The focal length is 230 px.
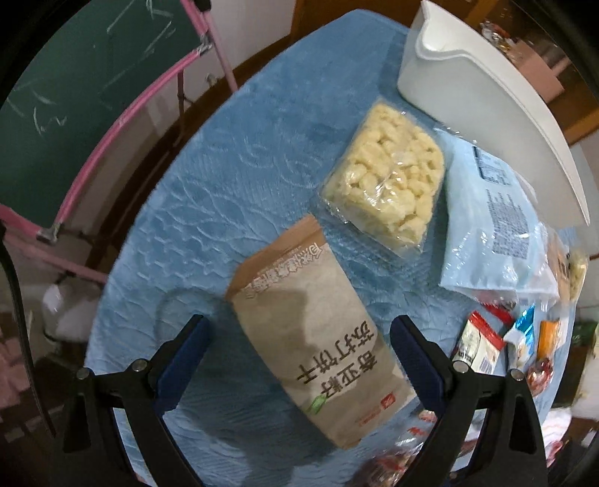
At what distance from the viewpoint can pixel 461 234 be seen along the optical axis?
10.7 centimetres

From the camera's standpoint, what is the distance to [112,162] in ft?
1.836

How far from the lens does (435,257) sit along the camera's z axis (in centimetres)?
13.5

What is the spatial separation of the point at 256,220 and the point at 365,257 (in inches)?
2.52

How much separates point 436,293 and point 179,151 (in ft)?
3.367

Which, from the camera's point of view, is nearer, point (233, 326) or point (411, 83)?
point (233, 326)

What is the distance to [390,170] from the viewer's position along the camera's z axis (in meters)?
0.108

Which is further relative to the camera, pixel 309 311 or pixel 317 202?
pixel 317 202

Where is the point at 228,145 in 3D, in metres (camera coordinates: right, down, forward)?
(-0.043, -0.068, 0.129)

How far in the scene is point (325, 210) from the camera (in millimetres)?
129

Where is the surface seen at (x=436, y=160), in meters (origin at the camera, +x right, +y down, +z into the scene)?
(0.089, -0.060, 0.120)

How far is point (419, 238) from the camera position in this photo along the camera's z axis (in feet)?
0.361

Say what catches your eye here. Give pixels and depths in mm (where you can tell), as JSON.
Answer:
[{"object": "light-blue bag", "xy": [498, 228]}, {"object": "green chalkboard", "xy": [74, 94]}, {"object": "brown paper cracker bag", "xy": [318, 355], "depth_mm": 103}, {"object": "white bin", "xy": [486, 94]}]

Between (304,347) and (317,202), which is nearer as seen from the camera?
(304,347)

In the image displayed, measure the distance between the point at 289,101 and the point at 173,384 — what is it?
181 millimetres

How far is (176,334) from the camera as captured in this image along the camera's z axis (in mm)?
107

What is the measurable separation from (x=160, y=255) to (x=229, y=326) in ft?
0.181

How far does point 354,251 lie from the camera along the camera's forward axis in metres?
0.127
